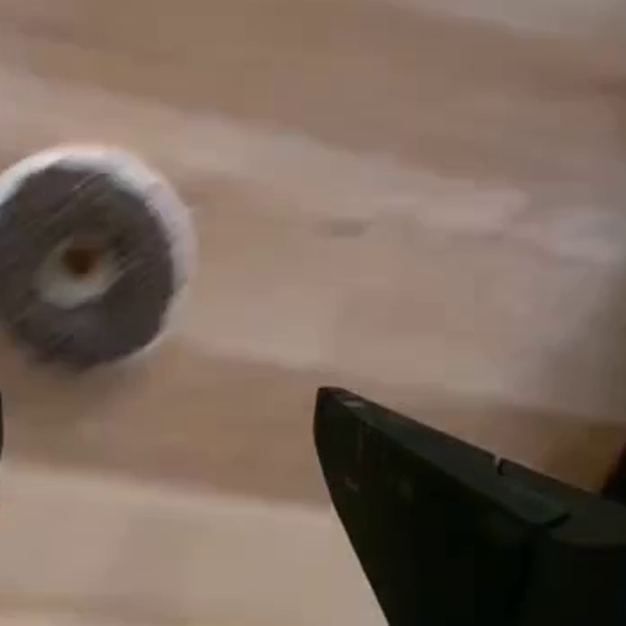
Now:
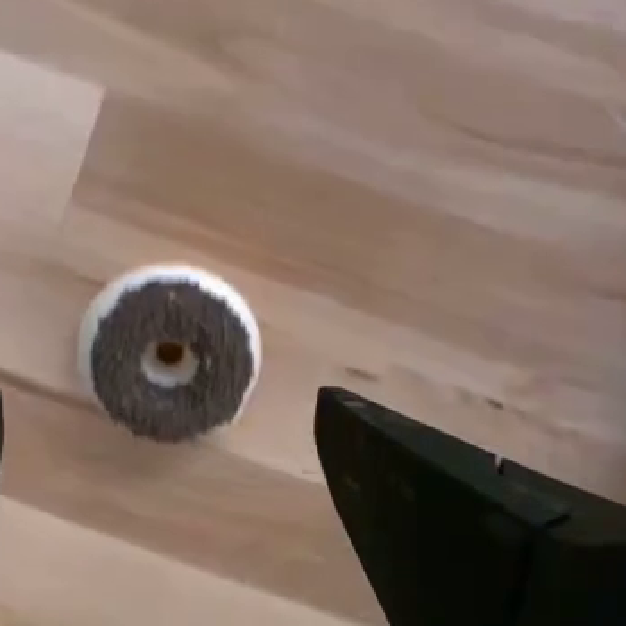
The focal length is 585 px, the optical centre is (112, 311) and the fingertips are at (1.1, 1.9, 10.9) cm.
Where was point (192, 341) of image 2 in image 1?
[109, 246]
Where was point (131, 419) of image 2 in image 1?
[38, 339]
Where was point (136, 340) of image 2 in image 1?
[37, 248]
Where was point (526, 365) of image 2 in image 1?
[523, 187]
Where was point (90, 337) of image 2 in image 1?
out of view
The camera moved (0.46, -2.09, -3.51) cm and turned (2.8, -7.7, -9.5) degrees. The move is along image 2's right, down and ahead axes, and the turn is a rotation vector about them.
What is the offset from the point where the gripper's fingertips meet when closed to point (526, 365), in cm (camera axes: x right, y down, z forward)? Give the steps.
Match in image 1: (523, 187)
Lens distortion: small
Without the rotation = (523, 187) rotated by (-2.8, 7.7, 9.5) degrees = (665, 288)
Parallax in x = 665 - 526 = 139 px
Pixels from centre = 665 - 112 = 553 px
Depth = (focal length × move right - pixels from centre × move ahead) / parallax = (585 × 0.46 - 553 × (-3.51)) / 139 = (269.1 - (-1941.03)) / 139 = 2210.13 / 139 = 15.9 cm
Right of the camera ≈ 11.4 cm
Down from the camera ≈ 1.5 cm
From the fingertips = (right, down, depth) - fingertips = (11.4, 1.5, 15.9) - (1.1, 1.9, 10.9) = (10.3, -0.4, 5.0) cm
Between the fingers? no
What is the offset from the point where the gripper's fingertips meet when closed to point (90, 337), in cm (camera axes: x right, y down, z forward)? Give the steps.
Match in image 1: out of view, so can't triangulate
Depth by eye ≈ 16.7 cm
Right of the camera = (x - centre x) × depth / focal length = (90 - 112) × 16.7 / 585 = -0.6 cm
Down from the camera = (y - centre y) × depth / focal length = (337 - 311) × 16.7 / 585 = 0.7 cm
From the fingertips = (right, down, depth) - fingertips = (-0.6, 0.7, 16.7) - (1.1, 1.9, 10.9) = (-1.7, -1.2, 5.8) cm
Between the fingers? no
